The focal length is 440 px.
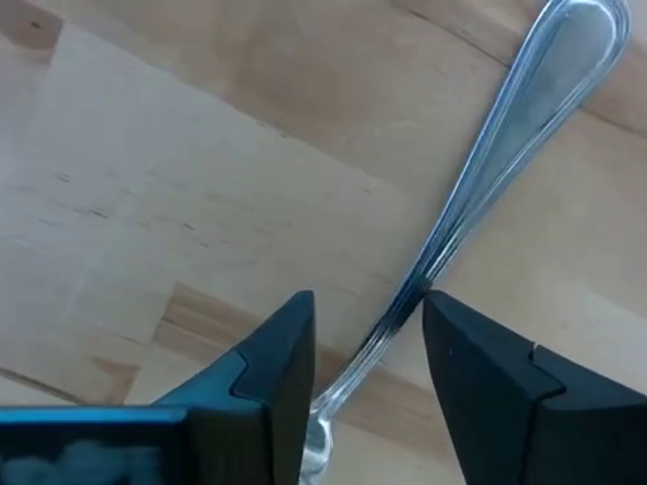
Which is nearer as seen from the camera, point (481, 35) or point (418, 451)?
point (481, 35)

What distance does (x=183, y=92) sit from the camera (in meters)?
0.10

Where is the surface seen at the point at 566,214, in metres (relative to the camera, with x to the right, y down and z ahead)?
(0.061, -0.007, 0.108)

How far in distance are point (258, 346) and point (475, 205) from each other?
0.06m

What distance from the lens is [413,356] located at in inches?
4.61

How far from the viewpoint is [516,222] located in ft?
0.36

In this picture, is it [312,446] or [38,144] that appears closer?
[38,144]

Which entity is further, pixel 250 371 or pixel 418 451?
pixel 418 451

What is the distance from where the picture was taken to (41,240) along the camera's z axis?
0.11 metres

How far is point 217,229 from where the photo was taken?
0.11m

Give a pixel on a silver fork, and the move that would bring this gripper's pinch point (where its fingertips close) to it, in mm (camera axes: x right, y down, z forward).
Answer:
(502,150), offset (29, -40, -5)

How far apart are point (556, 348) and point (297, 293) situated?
73 mm

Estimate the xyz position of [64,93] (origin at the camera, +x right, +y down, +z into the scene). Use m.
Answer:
(-0.058, -0.033, 0.099)

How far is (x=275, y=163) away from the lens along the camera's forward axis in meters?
0.10

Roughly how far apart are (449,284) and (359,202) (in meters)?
0.03

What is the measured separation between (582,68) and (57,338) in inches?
5.70

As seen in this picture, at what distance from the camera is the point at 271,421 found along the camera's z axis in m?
0.06

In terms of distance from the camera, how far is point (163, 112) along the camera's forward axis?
0.329 ft
